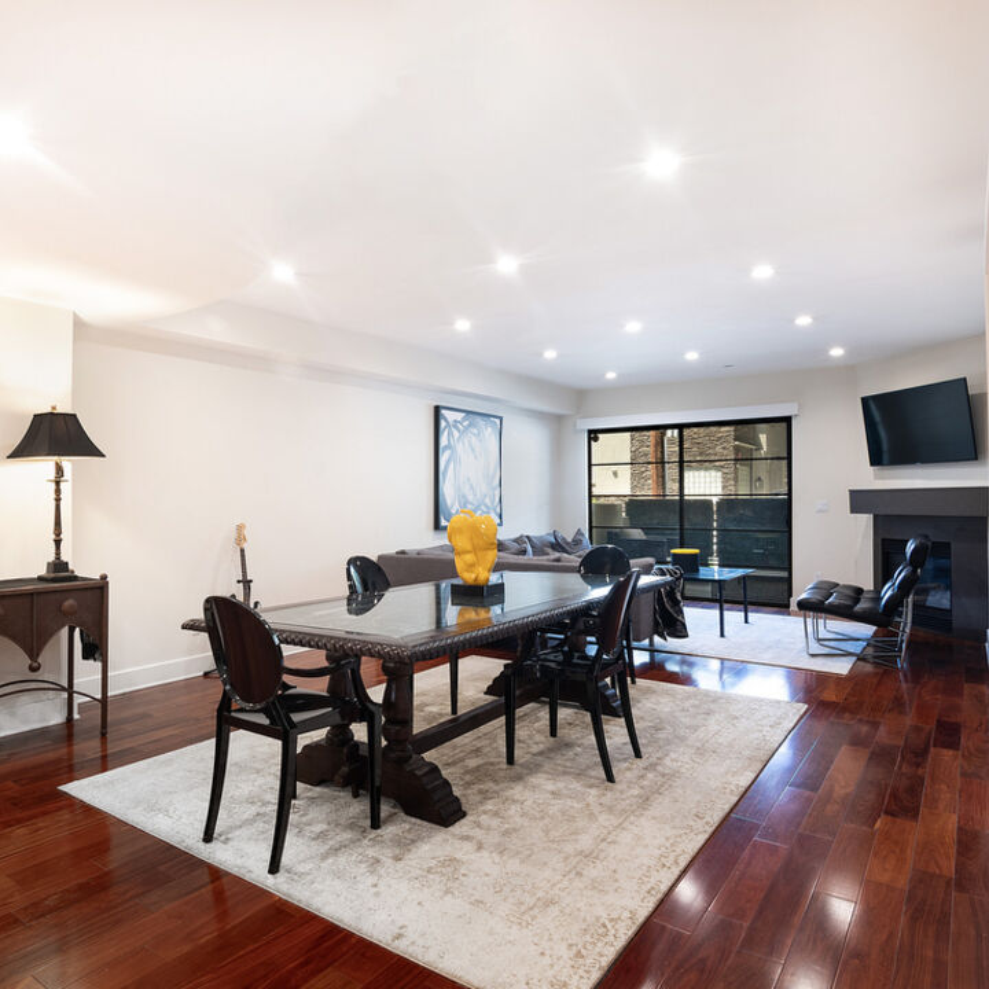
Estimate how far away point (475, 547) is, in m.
3.668
